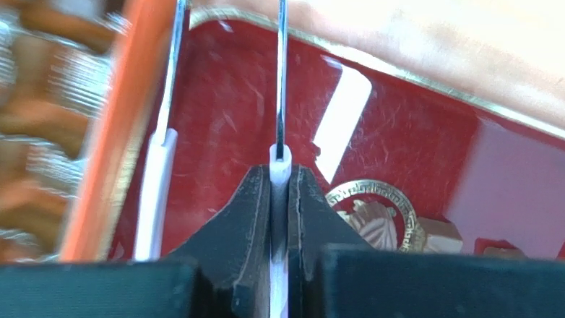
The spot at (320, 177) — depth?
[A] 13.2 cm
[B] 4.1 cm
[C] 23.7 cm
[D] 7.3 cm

C

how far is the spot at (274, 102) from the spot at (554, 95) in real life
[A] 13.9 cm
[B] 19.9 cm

A

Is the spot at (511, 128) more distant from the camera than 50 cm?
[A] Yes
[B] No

B

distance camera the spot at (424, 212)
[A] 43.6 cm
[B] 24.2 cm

B

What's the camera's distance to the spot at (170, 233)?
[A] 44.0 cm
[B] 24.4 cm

B

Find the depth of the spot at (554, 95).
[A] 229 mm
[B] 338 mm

A

